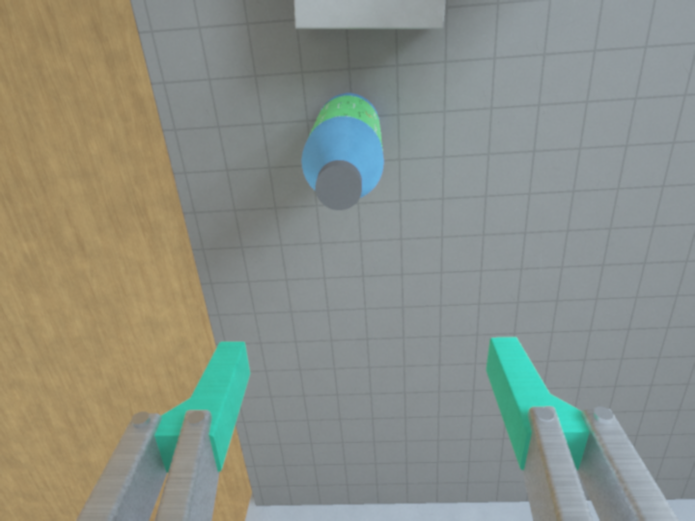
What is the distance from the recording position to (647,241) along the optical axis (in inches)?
20.46

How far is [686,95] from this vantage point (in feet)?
1.48

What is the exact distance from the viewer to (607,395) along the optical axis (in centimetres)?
62.1

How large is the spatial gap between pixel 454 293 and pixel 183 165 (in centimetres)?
33.0

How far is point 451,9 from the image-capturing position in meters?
0.42

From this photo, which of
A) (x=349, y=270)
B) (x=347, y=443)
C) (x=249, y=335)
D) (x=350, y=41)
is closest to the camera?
(x=350, y=41)

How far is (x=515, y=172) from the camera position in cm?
48.9

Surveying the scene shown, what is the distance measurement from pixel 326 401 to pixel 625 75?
50.1cm

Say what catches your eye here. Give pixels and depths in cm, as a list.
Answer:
- bottle (344, 151): 32.3 cm

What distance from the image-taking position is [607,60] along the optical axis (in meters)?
0.44

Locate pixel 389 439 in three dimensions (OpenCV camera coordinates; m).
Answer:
(0.059, 0.251, 0.672)

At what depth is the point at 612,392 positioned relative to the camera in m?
0.62

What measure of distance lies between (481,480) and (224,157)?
0.58 m

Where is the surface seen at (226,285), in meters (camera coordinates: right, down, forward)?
(-0.143, 0.029, 0.564)

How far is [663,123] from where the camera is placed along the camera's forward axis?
1.515ft

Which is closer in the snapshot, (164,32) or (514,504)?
(164,32)

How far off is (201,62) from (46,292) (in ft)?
4.17

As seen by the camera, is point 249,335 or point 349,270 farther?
point 249,335
